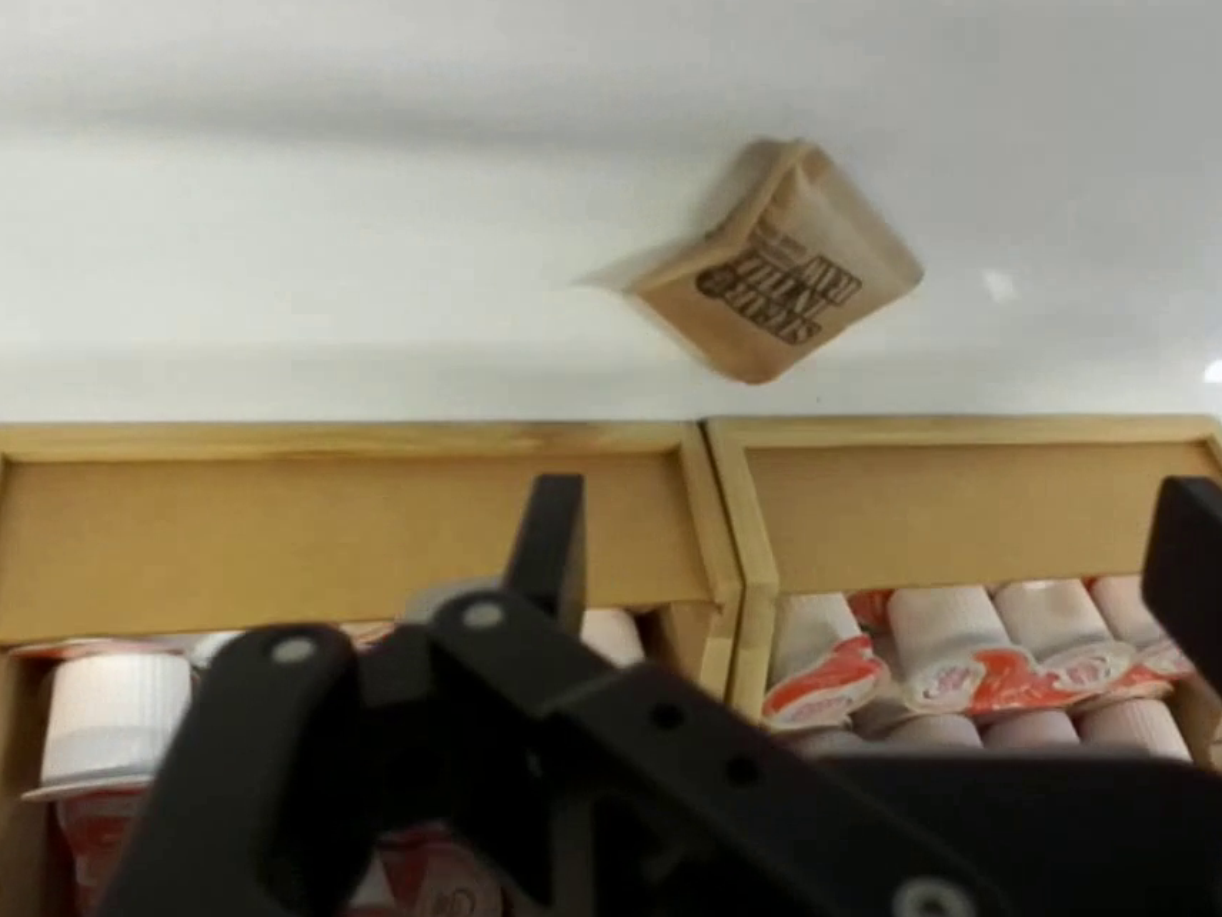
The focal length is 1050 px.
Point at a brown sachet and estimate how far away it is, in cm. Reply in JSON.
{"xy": [784, 277], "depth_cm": 22.1}
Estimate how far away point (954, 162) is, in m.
0.216
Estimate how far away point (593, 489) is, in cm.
25.2
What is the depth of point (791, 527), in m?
0.256
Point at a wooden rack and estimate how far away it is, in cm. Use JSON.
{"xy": [971, 519], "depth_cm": 27.3}
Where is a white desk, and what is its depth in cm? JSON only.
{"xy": [214, 232], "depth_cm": 19.7}
